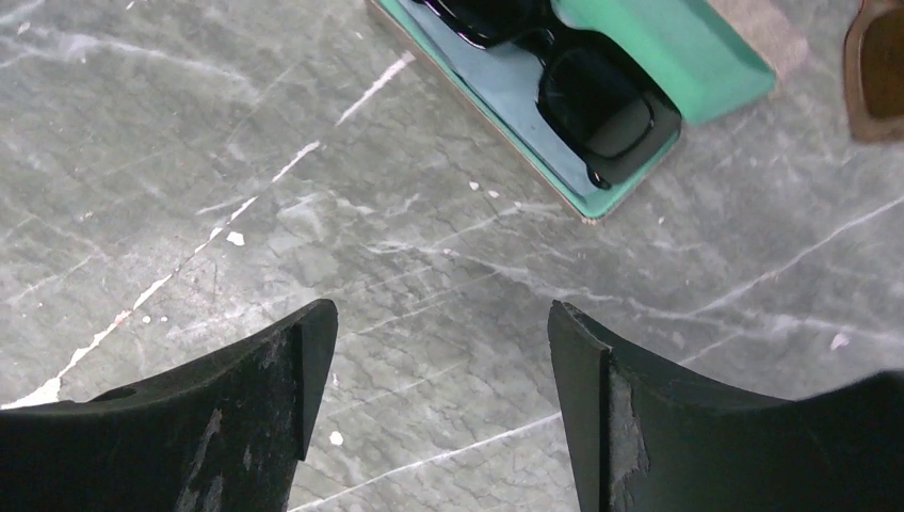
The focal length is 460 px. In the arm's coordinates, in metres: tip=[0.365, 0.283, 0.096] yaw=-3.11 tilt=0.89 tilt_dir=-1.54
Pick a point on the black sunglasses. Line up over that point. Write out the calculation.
Black sunglasses: pixel (581, 96)
Where the gripper would land: (450, 293)
Offset right in the picture ≈ 0.060 m
Offset up in the picture ≈ 0.091 m
Picture right, in the arm's axes = (cos(yaw), sin(yaw)) = (cos(-3.11), sin(-3.11)) = (-1.000, -0.032)
Picture up, in the arm's axes = (-sin(yaw), cos(yaw)) = (0.032, -1.000)
Move = offset right × picture right + offset up × picture up = 0.060 × (-1.000, -0.032) + 0.091 × (0.032, -1.000) = (-0.057, -0.093) m
New position = tip + move = (0.365, 0.283) + (-0.057, -0.093) = (0.308, 0.190) m
Distance to move = √((-0.057)² + (-0.093)²) = 0.109 m
Lined up already (within 0.02 m)? 0.109 ≥ 0.02, so no
